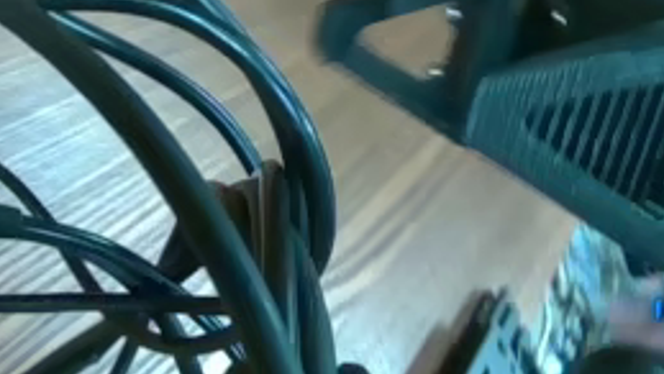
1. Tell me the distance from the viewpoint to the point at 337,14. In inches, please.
Estimated at 9.3 in.
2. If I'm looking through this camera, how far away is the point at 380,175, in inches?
Close to 21.9 in.
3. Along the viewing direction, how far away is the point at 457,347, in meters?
Looks like 0.582 m.
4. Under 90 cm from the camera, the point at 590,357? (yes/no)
Yes
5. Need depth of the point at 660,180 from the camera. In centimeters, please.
It's 20.0 cm away.
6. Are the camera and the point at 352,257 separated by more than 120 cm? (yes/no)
No
